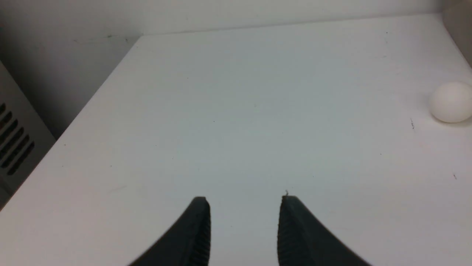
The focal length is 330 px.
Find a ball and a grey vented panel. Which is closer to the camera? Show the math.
Ball: pixel (451, 101), depth ≈ 31.2 cm
Grey vented panel: pixel (14, 147), depth ≈ 69.8 cm
Compare the depths: 31.2 < 69.8
Closer: ball
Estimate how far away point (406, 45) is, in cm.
43.1
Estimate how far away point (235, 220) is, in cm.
27.8
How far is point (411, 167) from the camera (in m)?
0.287
